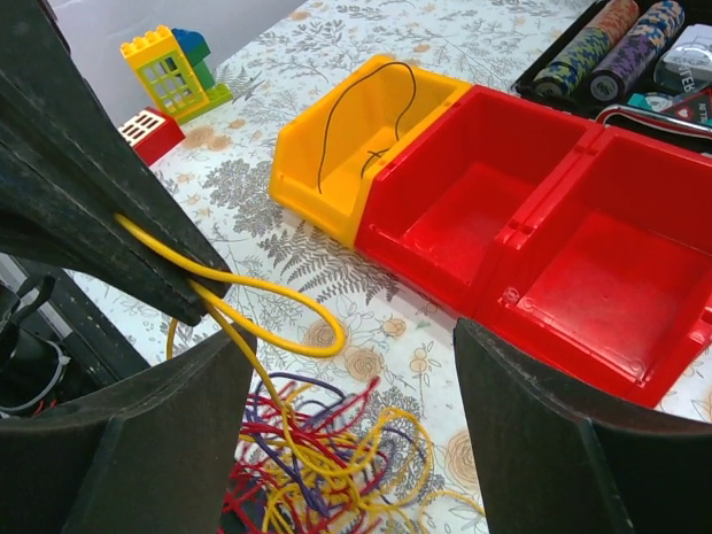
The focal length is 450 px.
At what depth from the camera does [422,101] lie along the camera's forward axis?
0.450 m

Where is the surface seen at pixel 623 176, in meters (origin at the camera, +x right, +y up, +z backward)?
(0.210, 0.071, -0.351)

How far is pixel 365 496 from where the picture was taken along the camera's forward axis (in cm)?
29.9

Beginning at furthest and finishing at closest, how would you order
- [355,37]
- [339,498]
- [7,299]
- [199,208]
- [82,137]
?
[355,37], [199,208], [7,299], [339,498], [82,137]

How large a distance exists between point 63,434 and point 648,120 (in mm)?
442

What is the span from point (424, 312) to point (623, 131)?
0.668 feet

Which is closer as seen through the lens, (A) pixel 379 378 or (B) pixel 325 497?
(B) pixel 325 497

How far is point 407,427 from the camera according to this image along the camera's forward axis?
32.0 cm

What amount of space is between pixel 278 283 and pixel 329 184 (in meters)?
0.125

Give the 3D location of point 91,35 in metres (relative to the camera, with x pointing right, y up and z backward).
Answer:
(-0.353, 0.310, -0.600)

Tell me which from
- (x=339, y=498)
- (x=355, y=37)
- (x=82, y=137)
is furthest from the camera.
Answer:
(x=355, y=37)

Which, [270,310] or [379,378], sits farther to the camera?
[270,310]

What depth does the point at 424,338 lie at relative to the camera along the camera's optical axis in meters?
0.358

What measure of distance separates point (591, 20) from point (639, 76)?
0.323ft

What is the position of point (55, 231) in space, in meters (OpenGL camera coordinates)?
(-0.052, 0.006, -0.078)

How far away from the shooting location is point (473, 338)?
12.6 centimetres

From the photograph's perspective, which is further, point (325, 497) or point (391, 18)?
point (391, 18)

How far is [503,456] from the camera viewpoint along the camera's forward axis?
100 millimetres

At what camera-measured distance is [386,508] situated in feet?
0.960

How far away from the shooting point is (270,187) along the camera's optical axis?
44.6 cm

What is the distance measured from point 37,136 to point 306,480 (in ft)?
0.950

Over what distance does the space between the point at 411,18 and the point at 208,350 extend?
67.3cm

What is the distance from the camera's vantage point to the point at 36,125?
7.3cm
